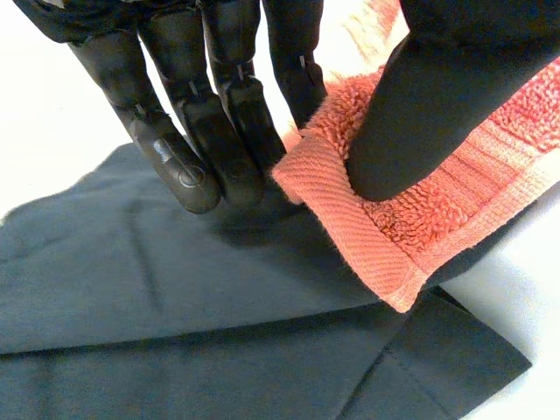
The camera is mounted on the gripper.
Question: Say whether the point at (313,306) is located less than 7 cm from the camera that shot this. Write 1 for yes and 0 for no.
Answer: 0

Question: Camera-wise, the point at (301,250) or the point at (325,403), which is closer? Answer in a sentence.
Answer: The point at (325,403) sits closer.

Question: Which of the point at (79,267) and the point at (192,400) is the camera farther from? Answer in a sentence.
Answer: I'd go with the point at (79,267).

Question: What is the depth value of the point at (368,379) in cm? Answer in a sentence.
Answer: It's about 12.8 cm away.

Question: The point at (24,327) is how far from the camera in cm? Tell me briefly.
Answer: Maybe 13.1 cm.

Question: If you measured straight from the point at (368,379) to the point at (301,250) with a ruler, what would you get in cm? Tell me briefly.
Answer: 5.5 cm or so.

